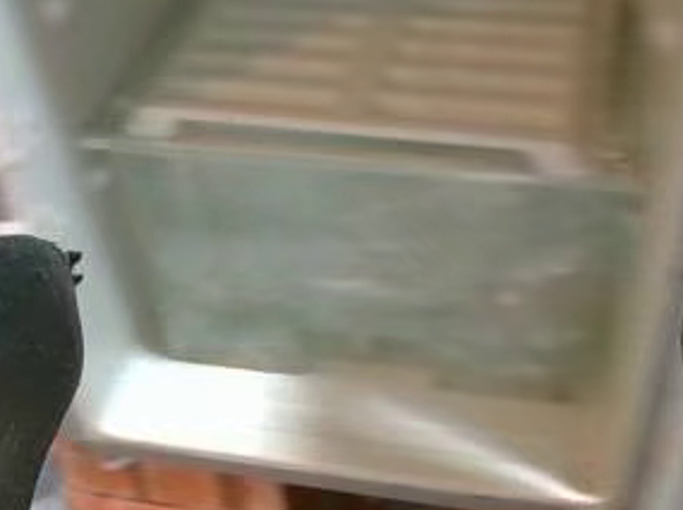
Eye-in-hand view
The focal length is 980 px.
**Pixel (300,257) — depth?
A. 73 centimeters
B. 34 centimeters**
A

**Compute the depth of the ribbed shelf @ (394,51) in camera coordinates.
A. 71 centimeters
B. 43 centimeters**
A

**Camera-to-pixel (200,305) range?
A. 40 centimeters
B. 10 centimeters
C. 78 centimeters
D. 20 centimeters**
C

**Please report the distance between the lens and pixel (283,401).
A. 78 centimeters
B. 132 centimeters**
A

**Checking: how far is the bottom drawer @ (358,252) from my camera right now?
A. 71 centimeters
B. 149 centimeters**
A

